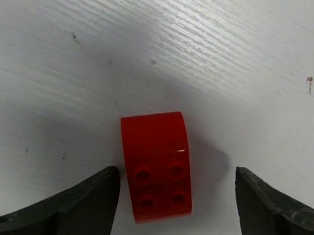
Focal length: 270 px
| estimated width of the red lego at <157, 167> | 3 centimetres. |
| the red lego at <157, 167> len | 6 centimetres. |
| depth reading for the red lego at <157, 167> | 13 centimetres. |
